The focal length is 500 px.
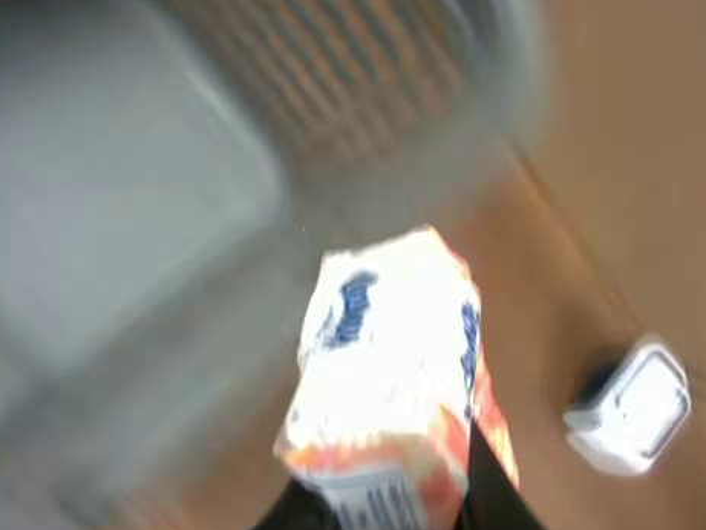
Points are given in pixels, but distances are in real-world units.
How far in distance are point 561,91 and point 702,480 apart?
572 millimetres

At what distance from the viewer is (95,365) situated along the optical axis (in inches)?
13.89

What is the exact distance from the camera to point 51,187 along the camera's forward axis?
0.362 meters

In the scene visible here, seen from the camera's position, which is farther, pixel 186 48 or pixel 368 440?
pixel 186 48

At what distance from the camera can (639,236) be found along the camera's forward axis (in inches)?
20.77

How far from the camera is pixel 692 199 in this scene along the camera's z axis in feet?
1.505

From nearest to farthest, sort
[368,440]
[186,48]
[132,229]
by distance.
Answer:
[368,440], [132,229], [186,48]

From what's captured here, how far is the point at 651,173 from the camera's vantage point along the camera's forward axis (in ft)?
1.558

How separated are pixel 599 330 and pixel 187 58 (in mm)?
548

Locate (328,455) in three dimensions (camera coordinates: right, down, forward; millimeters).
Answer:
(-3, 25, 65)

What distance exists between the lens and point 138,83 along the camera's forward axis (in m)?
0.397

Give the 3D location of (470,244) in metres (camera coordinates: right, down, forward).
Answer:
(0.132, -0.023, 0.544)

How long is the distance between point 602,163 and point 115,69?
0.463 meters

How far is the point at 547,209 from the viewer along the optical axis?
597 millimetres

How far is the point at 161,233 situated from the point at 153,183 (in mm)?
39

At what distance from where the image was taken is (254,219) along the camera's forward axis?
415mm

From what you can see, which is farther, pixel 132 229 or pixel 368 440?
pixel 132 229

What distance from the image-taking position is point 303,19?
1.019 feet

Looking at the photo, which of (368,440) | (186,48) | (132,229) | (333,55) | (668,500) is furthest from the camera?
(668,500)

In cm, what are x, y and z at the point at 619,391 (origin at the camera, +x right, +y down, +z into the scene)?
(29.3, 13.9, 51.7)

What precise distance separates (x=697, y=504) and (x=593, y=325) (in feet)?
0.990

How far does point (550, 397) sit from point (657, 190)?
25.6 cm

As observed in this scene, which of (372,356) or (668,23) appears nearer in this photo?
(372,356)
